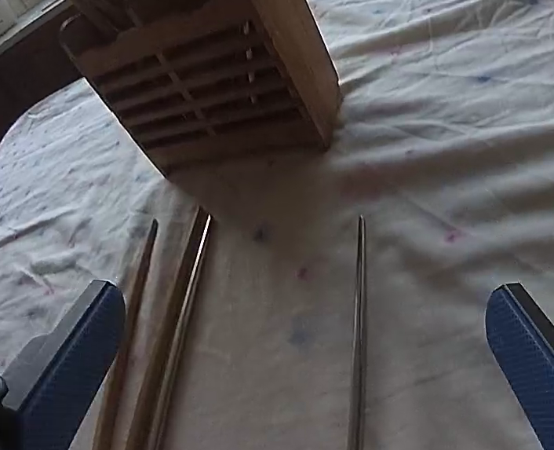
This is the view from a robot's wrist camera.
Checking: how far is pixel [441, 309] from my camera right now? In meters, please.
roughly 0.181 meters

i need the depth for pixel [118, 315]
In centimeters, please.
roughly 11.2 centimeters

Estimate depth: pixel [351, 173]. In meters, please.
roughly 0.255 meters

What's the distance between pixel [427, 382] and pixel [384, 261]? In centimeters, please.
roughly 6.2 centimeters

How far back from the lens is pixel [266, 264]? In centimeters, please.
roughly 24.2 centimeters

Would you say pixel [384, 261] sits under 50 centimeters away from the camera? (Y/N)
Y

